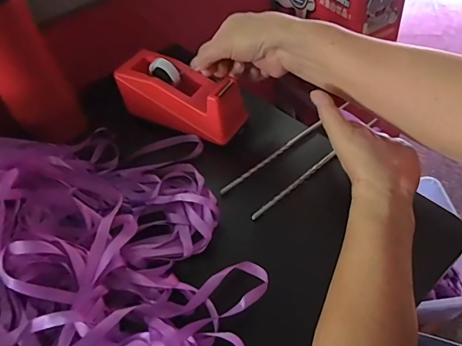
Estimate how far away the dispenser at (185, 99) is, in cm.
48.8
